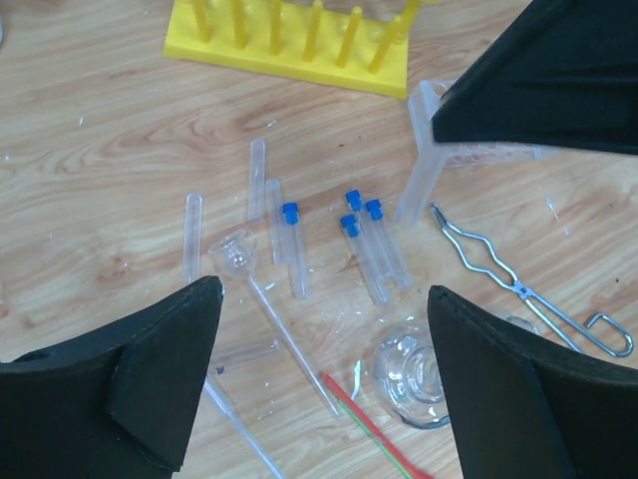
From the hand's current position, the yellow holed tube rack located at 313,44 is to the left.
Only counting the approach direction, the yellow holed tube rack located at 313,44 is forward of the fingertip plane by 0.28m.
